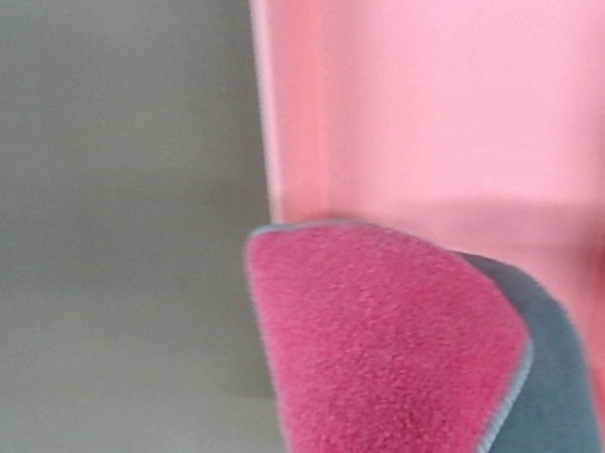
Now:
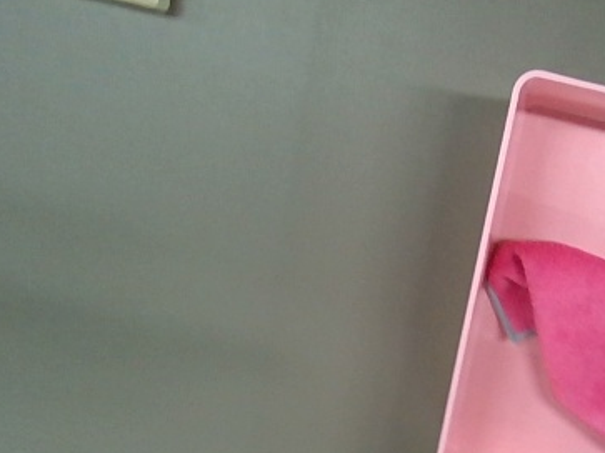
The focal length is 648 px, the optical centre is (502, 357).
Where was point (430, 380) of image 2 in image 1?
hidden
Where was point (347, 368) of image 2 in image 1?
[191, 283]
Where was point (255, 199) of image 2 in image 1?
[2, 91]
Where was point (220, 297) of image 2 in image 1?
[10, 222]
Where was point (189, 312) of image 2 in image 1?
out of view
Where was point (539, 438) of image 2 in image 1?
hidden
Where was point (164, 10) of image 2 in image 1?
out of view
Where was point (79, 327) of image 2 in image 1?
out of view
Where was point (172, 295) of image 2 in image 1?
out of view
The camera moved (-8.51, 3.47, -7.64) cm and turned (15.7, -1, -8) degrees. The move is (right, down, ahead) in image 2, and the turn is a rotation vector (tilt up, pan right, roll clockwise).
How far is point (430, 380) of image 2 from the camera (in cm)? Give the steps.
In image 1: hidden, so can't triangulate
Depth by eye ~ 55.4 cm
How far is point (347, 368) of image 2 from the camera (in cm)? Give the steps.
In image 1: (191, 283)
Lens distortion: small
With the camera's turn undone = (191, 283) rotated by (-15.7, 1, 8) degrees = (206, 419)
Parallax in x = 206 - 347 = -141 px
Pixels from centre = 206 - 502 = -296 px
Depth = (focal length * move right - pixels from centre * move ahead) / parallax = (648 * (-8.51) - (-296) * (-7.64)) / (-141) = (-5514.48 - 2261.44) / (-141) = -7775.92 / (-141) = 55.1 cm
